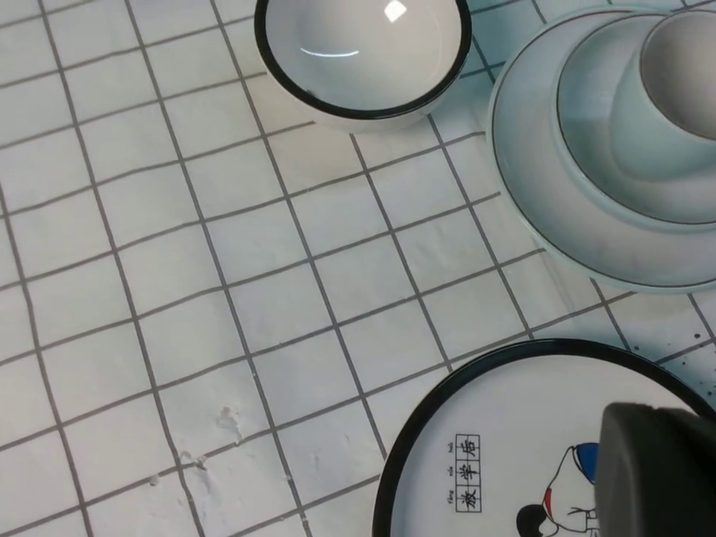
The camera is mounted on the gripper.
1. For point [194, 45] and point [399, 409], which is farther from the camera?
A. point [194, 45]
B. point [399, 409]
A.
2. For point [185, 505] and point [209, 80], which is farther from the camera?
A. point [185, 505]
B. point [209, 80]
B.
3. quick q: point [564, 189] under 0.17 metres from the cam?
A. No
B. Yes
A.
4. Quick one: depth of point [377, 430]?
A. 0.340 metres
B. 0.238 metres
A.
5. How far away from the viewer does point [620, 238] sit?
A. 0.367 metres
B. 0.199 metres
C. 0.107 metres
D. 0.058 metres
A.
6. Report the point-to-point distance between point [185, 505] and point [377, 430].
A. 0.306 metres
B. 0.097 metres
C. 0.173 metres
B.
